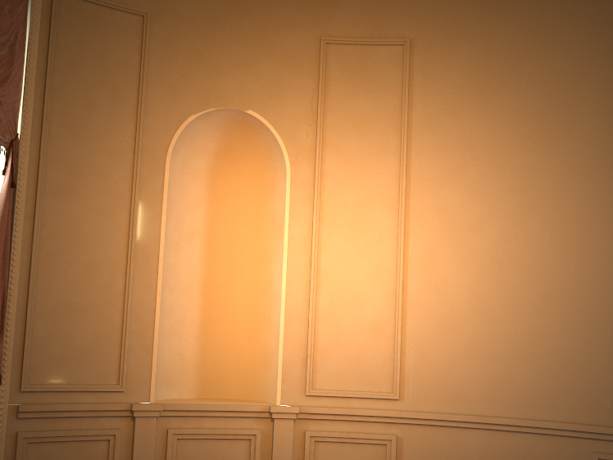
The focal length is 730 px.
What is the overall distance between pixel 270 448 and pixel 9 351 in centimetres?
197

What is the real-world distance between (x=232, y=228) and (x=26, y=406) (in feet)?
6.89

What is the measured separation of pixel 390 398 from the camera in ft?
17.7

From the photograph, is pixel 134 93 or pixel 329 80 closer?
pixel 134 93

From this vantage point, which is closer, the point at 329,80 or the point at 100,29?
the point at 100,29

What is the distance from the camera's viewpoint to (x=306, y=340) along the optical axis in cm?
552

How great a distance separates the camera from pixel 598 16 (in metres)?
5.30

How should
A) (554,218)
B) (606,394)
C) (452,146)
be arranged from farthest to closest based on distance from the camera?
(452,146)
(554,218)
(606,394)

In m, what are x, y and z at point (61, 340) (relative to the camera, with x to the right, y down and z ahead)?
(-1.68, 0.76, 5.00)

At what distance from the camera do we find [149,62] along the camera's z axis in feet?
18.2

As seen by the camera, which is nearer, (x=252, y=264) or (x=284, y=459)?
(x=284, y=459)

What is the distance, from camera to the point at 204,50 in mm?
5701

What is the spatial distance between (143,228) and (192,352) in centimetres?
111

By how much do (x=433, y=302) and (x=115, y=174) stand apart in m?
2.54

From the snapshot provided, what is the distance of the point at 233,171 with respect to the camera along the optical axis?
19.9 ft

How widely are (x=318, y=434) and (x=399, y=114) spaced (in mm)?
2551

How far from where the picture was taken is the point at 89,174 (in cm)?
523

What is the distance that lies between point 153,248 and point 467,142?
2500 millimetres

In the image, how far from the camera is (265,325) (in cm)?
576

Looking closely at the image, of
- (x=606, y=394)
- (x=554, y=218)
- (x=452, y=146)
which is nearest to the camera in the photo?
(x=606, y=394)

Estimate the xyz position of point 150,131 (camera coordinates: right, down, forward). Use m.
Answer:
(-1.16, -0.73, 5.47)

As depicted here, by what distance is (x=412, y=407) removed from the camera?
17.6 feet

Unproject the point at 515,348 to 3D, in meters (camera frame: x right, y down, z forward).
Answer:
(1.52, 0.86, 5.21)
